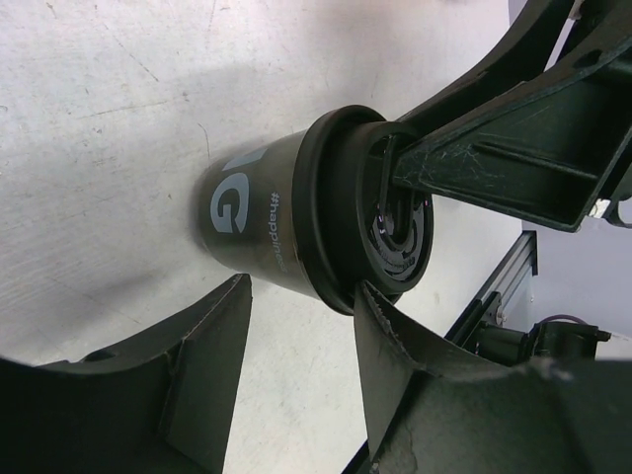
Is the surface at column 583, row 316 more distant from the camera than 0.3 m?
Yes.

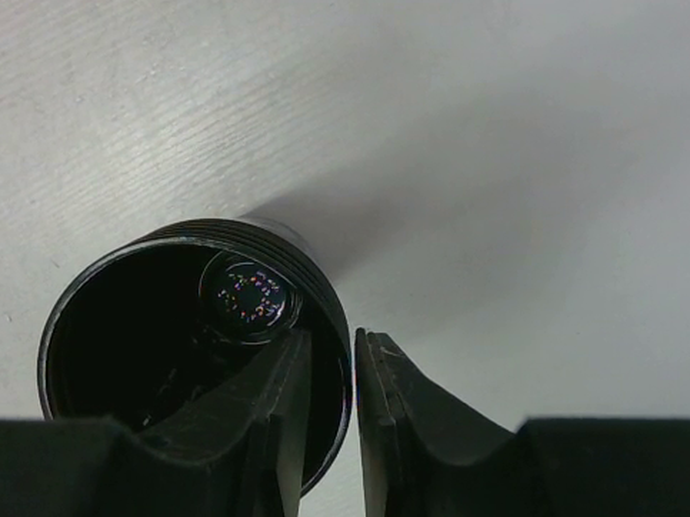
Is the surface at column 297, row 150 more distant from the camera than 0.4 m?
No.

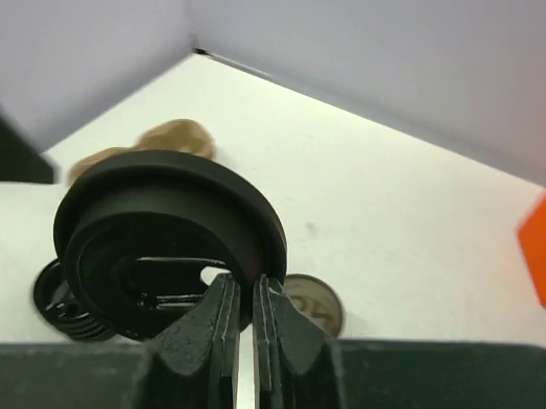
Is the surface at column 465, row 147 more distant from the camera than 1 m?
No.

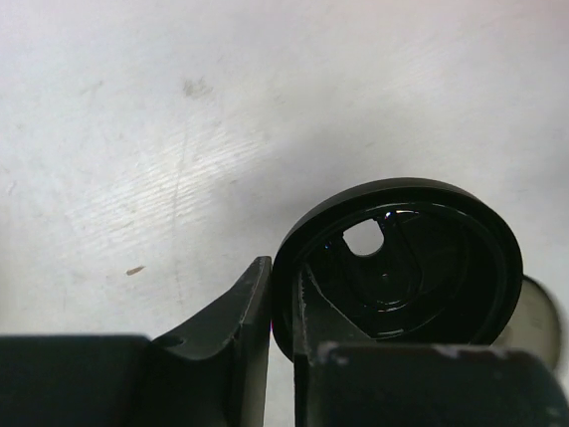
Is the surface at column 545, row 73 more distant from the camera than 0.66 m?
No.

